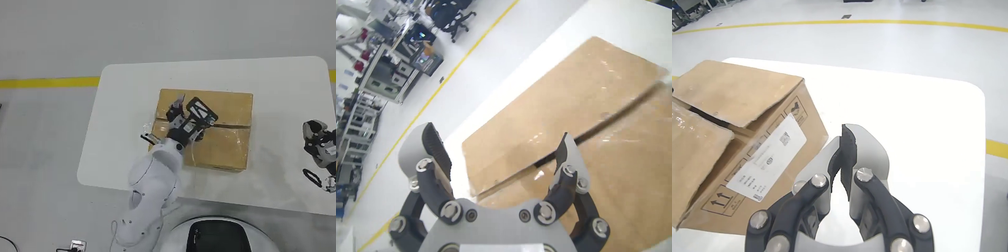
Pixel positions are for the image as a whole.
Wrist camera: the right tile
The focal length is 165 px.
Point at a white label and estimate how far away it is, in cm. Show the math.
Pixel: (768, 158)
Opposite edges: (741, 194), (800, 128)
Size in the image = √((800 - 741)² + (194 - 128)²) = 89 px
Actual size ≈ 13.0 cm
Distance from the camera = focal length × actual size / size in the image = 165 × 13.0 / 89 = 24.1 cm
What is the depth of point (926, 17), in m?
1.88
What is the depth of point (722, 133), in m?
0.20
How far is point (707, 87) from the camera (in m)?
0.29
